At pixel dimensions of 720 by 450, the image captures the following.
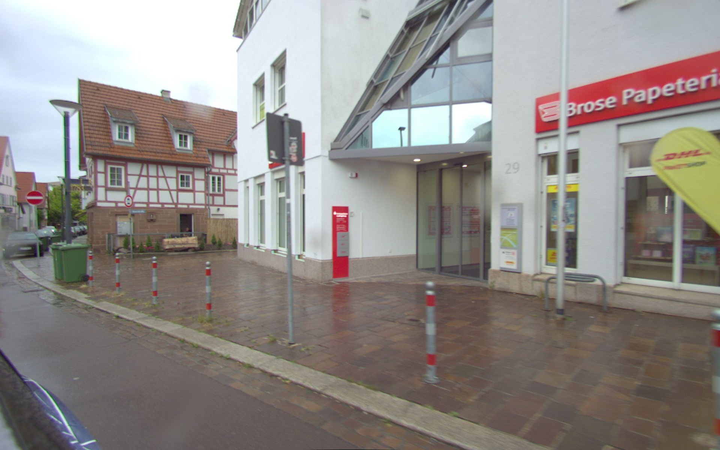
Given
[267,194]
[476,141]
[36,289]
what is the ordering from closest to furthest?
[476,141] → [36,289] → [267,194]

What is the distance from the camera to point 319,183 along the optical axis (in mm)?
9429

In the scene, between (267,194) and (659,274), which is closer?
(659,274)

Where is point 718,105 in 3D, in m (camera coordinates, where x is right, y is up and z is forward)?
(5.11, 1.62, 5.25)

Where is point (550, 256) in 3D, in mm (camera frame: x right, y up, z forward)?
(3844, -623, 7340)

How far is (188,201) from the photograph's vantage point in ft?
81.3

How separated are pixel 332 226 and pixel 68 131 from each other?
8.59 meters

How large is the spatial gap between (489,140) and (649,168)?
299cm

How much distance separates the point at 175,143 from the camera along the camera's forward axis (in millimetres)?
24600

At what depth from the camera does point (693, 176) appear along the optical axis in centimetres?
500

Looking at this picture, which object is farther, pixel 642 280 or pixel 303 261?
pixel 303 261

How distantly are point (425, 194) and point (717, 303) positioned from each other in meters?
6.92

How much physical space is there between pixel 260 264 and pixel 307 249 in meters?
4.07

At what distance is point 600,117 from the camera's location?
20.9 ft

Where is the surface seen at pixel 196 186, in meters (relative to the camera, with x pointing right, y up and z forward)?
(-10.61, 2.42, 25.15)

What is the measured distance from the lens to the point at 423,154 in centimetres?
950

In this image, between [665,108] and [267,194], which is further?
[267,194]

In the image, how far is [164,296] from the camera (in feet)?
77.4

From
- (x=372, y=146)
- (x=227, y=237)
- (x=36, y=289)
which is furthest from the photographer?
(x=227, y=237)

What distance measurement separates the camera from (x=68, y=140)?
1108 cm

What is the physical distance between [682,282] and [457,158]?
5.26 meters

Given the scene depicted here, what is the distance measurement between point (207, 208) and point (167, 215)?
2681 millimetres

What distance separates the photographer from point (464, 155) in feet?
31.1
